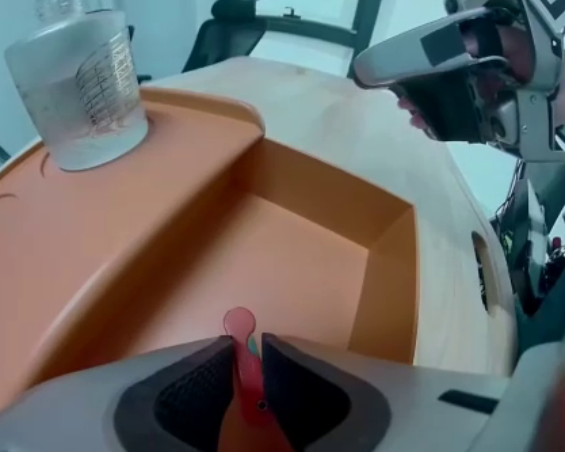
I'd like the distance from the camera to pixel (114,103). Report lengths in inches. No need to be exact. Digits only.
Answer:
3
what is distance of pixel (209,330) to the camera
Report lengths in inches. No need to be exact. Digits only.
Answer:
4
Estimate the distance from the camera to pixel (380,220). Report lengths in inches. No need to be exact. Digits only.
Answer:
6
Who is nearer to the camera, pixel (305,289) or pixel (111,121)?
Answer:
pixel (111,121)
